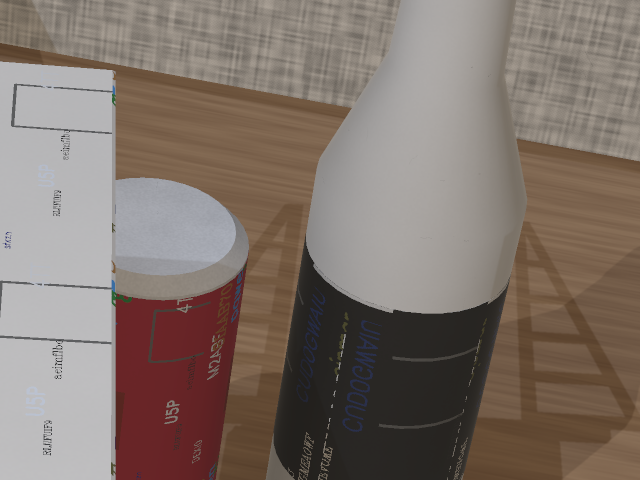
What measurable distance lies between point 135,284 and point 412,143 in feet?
0.272

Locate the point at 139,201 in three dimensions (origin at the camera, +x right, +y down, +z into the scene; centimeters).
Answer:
(-4.9, -1.0, 57.1)

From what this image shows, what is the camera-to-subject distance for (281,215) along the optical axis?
2.664ft

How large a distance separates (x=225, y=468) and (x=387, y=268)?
0.143m

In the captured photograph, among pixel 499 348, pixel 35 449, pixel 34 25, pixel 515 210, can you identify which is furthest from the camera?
pixel 34 25

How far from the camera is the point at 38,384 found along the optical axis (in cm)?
37.0

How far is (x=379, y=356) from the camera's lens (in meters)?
0.589

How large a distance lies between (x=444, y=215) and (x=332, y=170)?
1.39 inches

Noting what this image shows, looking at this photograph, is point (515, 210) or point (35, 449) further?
point (515, 210)

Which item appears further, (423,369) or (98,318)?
(423,369)

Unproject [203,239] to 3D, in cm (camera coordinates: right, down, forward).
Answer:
(-3.1, 0.0, 56.1)

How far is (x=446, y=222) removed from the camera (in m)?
0.565

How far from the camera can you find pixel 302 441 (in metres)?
0.620

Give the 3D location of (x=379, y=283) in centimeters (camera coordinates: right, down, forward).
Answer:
(1.6, 1.2, 57.6)

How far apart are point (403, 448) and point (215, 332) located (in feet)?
0.257

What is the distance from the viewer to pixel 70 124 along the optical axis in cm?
44.0

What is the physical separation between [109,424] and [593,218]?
50.0cm

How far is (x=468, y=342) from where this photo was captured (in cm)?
59.3

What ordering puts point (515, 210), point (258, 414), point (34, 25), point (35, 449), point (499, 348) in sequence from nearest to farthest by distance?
point (35, 449) < point (515, 210) < point (258, 414) < point (499, 348) < point (34, 25)

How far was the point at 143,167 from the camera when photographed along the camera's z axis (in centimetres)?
82.6

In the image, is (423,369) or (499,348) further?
(499,348)

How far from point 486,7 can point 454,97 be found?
0.027 metres

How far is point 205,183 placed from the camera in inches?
32.39
